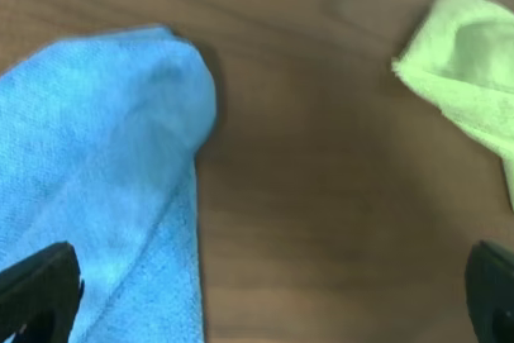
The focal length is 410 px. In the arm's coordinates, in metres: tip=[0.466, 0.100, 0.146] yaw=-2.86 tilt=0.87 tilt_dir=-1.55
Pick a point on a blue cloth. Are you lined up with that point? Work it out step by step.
Blue cloth: at (57, 162)
Spot straight below the gripper: (188, 288)
Error right in the image ≈ -0.075 m
Error up in the image ≈ 0.061 m
Image right, in the arm's axes = (cos(yaw), sin(yaw)) = (cos(-2.86), sin(-2.86)) = (-0.961, -0.278)
Image up, in the arm's axes = (-sin(yaw), cos(yaw)) = (0.278, -0.961)
Move = error right · image right + error up · image up = -0.075 · (-0.961, -0.278) + 0.061 · (0.278, -0.961) = (0.089, -0.038) m
Target = tip + move = (0.466, 0.100) + (0.089, -0.038) = (0.555, 0.062) m
Distance to move = √(0.089² + (-0.038)²) = 0.097 m
Lined up (within 0.02 m)? 0.097 ≥ 0.02, so no
